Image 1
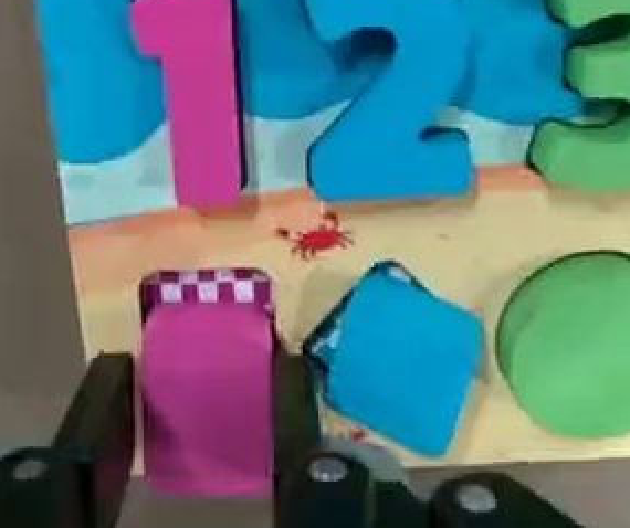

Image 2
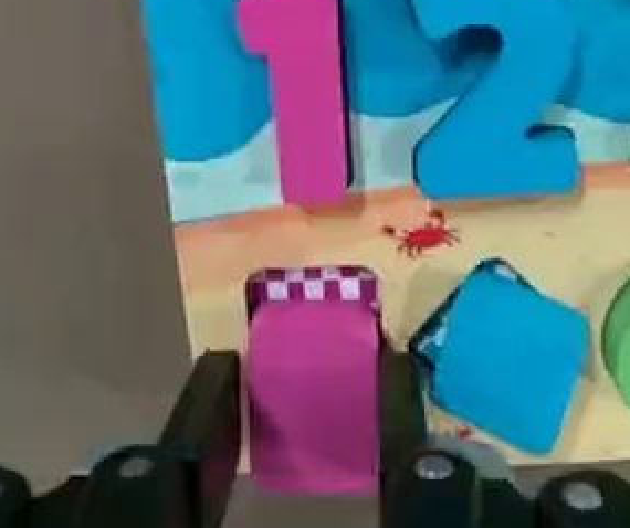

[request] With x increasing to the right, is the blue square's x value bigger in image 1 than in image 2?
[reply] No
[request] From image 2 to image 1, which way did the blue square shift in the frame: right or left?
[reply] Left
